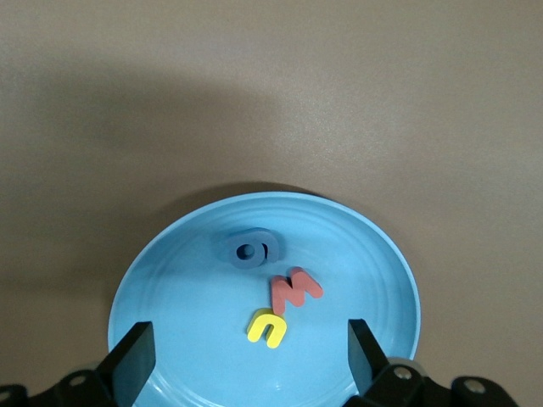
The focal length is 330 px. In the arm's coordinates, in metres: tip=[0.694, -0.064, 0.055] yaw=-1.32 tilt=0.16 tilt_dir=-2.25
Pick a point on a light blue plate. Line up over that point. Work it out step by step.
Light blue plate: at (181, 284)
Spot straight below the gripper: (248, 276)
Offset right in the image ≈ -0.043 m
Offset up in the image ≈ -0.001 m
Image right, in the arm's axes = (cos(yaw), sin(yaw)) = (cos(-1.32), sin(-1.32)) = (0.248, -0.969)
Image up, in the arm's axes = (-sin(yaw), cos(yaw)) = (0.969, 0.248)
Move = offset right × image right + offset up × image up = -0.043 × (0.248, -0.969) + (-0.001) × (0.969, 0.248) = (-0.012, 0.041) m
Target = tip + move = (0.694, -0.064) + (-0.012, 0.041) = (0.682, -0.023) m
Distance to move = √((-0.012)² + 0.041²) = 0.043 m
Lined up before moving (within 0.02 m)? 0.043 ≥ 0.02, so no
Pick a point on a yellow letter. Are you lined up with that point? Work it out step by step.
Yellow letter: at (265, 317)
Spot straight below the gripper: (248, 276)
Offset right in the image ≈ 0.011 m
Offset up in the image ≈ -0.027 m
Image right, in the arm's axes = (cos(yaw), sin(yaw)) = (cos(-1.32), sin(-1.32)) = (0.248, -0.969)
Image up, in the arm's axes = (-sin(yaw), cos(yaw)) = (0.969, 0.248)
Move = offset right × image right + offset up × image up = 0.011 × (0.248, -0.969) + (-0.027) × (0.969, 0.248) = (-0.023, -0.017) m
Target = tip + move = (0.694, -0.064) + (-0.023, -0.017) = (0.671, -0.081) m
Distance to move = √((-0.023)² + (-0.017)²) = 0.029 m
Lined up (within 0.02 m)? 0.029 ≥ 0.02, so no
